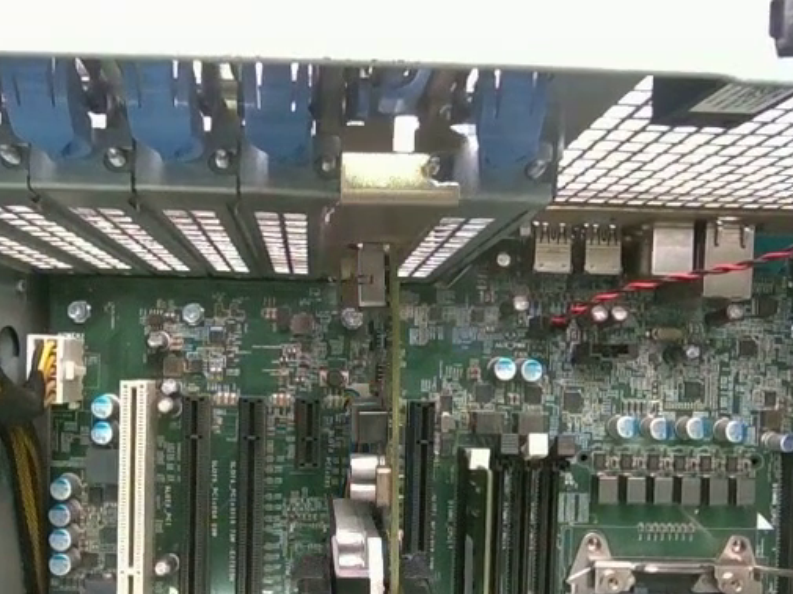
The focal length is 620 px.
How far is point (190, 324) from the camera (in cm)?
22.6
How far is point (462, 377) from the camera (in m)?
0.230
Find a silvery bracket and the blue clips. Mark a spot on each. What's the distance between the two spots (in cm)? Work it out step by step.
Silvery bracket: at (399, 198), depth ≈ 12.0 cm
Blue clips: at (162, 109), depth ≈ 10.5 cm
Gap across the image ≈ 4.4 cm
Depth gap = 12.0 - 10.5 = 1.5 cm
Total distance = √(gap across the image² + depth gap²) = √(4.4² + 1.5²) = 4.6 cm
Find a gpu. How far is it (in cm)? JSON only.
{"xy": [358, 582], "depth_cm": 13.2}
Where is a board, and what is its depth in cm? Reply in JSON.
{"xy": [278, 362], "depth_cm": 22.8}
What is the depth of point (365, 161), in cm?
11.8
